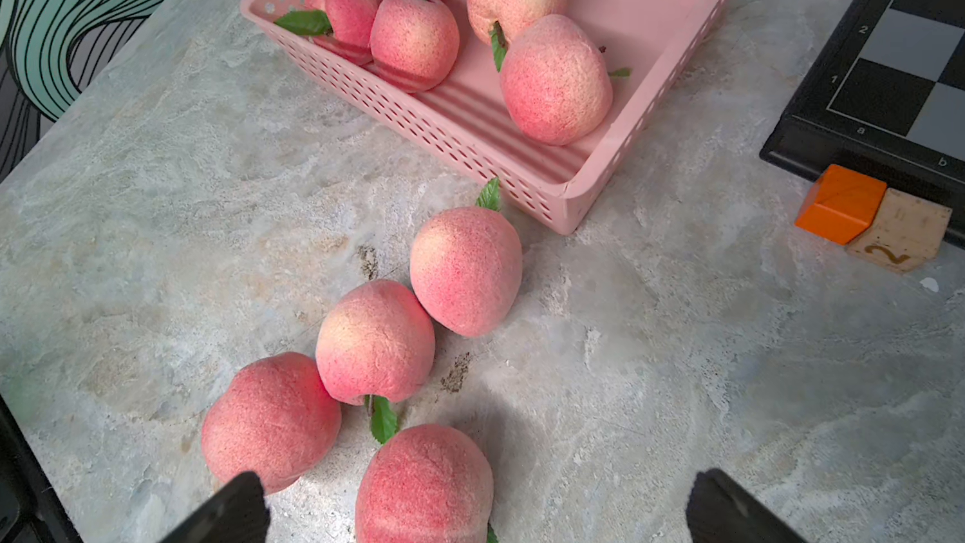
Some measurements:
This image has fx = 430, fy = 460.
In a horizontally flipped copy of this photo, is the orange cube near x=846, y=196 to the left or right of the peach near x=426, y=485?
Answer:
left
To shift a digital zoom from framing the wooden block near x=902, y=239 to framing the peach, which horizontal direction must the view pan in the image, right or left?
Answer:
left
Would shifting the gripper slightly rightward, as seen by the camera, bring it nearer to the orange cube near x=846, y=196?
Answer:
yes
